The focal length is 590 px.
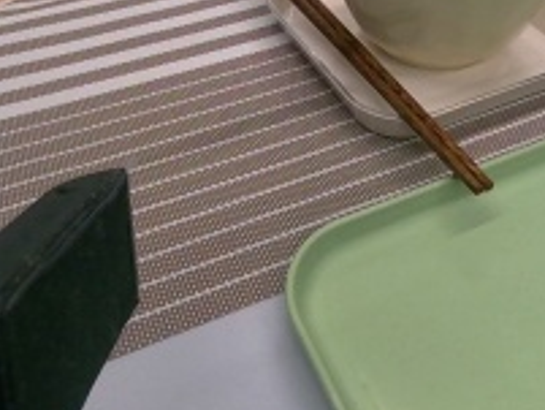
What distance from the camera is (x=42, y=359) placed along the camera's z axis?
72 mm

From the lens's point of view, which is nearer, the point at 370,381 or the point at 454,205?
the point at 370,381

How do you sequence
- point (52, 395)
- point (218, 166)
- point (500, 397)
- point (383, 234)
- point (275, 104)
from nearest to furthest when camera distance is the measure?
point (52, 395), point (500, 397), point (383, 234), point (218, 166), point (275, 104)

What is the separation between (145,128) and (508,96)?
0.18 m

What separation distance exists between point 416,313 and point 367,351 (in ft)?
0.08

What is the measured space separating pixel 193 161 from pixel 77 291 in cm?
20.0

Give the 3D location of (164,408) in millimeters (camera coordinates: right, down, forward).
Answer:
(-36, 67, 204)

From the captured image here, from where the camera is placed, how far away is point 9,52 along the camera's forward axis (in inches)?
13.54

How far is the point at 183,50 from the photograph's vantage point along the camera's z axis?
33.7 cm

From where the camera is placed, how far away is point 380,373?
0.673ft

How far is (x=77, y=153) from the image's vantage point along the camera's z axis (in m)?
0.29

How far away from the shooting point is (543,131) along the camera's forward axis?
279 mm

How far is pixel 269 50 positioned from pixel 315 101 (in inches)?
2.07

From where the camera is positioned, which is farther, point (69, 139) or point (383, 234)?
point (69, 139)

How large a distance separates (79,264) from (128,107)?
0.24 metres

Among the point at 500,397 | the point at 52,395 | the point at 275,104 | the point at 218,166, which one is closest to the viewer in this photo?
the point at 52,395

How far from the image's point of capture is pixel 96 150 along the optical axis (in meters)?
0.29

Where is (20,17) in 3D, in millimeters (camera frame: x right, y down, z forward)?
(-156, -116, 368)

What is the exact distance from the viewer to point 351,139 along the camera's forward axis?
0.28m

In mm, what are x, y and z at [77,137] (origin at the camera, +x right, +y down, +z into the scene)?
(-95, -34, 294)

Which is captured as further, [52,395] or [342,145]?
[342,145]

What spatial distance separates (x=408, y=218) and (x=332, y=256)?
3.9 centimetres

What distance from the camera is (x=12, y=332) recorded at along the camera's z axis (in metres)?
0.07
